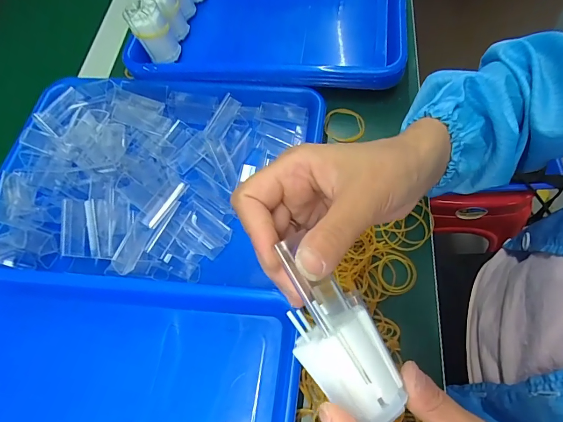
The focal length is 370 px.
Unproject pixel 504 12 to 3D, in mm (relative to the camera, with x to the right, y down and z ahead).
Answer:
(593, -525, 924)

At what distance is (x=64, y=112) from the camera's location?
0.442 m

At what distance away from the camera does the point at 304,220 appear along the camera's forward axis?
0.764 feet

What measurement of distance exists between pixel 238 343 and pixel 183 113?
0.893 feet

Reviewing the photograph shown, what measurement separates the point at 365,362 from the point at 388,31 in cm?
45.5

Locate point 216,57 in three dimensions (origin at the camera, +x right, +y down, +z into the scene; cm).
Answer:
(-9.2, -22.5, 56.3)

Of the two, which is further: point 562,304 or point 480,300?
point 480,300

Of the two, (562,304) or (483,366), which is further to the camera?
(483,366)

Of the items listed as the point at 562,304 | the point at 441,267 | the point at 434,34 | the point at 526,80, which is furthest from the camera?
the point at 434,34

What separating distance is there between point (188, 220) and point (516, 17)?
1073mm

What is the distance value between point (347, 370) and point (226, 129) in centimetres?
33.3

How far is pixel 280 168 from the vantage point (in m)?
0.205

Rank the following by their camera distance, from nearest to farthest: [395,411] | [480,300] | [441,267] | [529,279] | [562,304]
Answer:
[395,411] < [562,304] < [529,279] < [480,300] < [441,267]

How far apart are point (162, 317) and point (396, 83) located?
0.346 m

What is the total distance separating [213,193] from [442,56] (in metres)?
0.999

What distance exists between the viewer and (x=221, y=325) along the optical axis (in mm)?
334

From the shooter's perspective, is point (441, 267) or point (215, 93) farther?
point (441, 267)

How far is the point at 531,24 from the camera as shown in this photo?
38.46 inches

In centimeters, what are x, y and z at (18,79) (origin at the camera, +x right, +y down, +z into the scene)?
(-110.9, -56.1, 173.5)

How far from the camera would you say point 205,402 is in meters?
0.310

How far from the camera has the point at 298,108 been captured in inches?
16.73

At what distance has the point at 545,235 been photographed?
32.4 cm

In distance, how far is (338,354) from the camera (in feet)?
0.588
